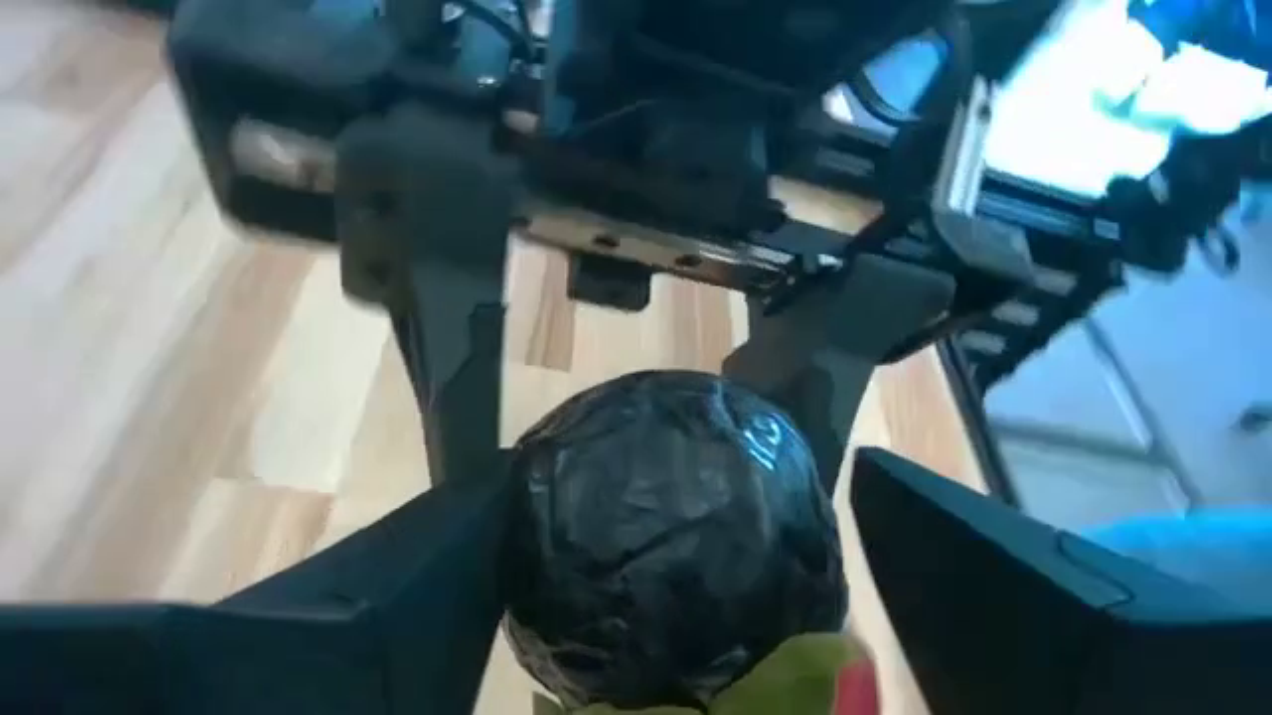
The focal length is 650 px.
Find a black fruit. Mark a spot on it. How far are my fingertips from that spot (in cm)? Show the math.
Where the fingertips would meet: pixel (700, 476), depth ≈ 11.0 cm
Black fruit: pixel (666, 537), depth ≈ 9.1 cm
Ahead = object depth − fingertip depth = 9.1 − 11.0 = -1.9 cm
Right of the fingertips ≈ -0.6 cm
Down from the fingertips ≈ 0.5 cm
Total distance = √(ahead² + right² + down²) = √((-1.9)² + (-0.6)² + 0.5²) = 2.1 cm
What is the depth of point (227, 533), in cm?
23.4
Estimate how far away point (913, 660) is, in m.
0.088
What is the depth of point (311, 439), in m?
0.265
